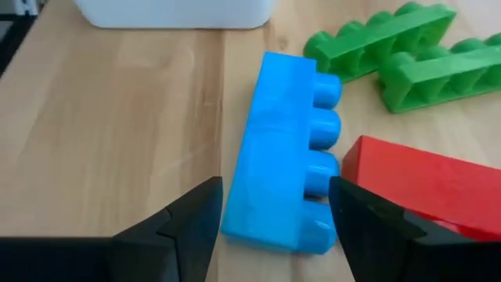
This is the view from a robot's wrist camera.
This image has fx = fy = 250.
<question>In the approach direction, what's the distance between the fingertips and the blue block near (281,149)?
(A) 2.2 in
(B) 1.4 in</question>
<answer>B</answer>
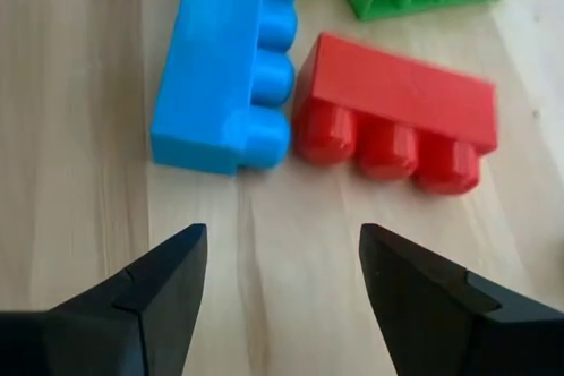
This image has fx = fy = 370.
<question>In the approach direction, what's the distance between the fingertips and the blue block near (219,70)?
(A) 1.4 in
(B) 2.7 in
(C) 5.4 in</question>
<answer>B</answer>
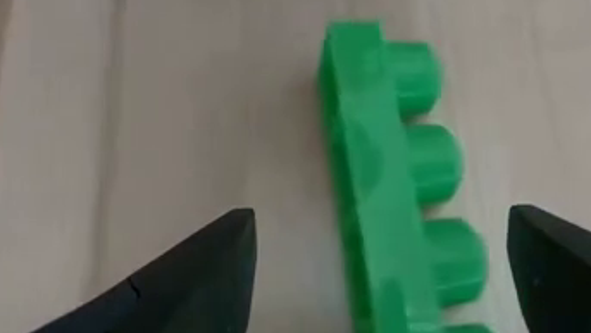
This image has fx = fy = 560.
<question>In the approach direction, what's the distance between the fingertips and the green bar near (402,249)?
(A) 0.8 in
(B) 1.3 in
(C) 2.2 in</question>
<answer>B</answer>
